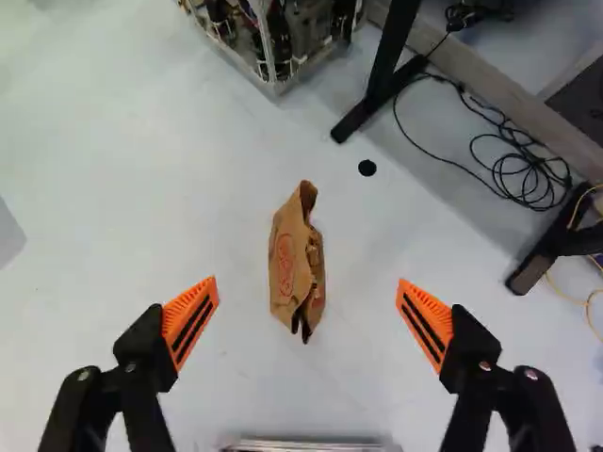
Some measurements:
sensor-to-brown paper bag at <298, 260> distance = 54.2 cm
point <276, 422> depth (from camera) = 71.5 cm
nearest pick (point <373, 231>, point <179, 87>) = point <373, 231>
point <505, 229> depth estimate = 85.2 cm
3D dist point <276, 422> to the brown paper bag at <298, 260> = 57.5 cm
estimated 3D distance, point <373, 231> to point <179, 87> = 104.3 cm
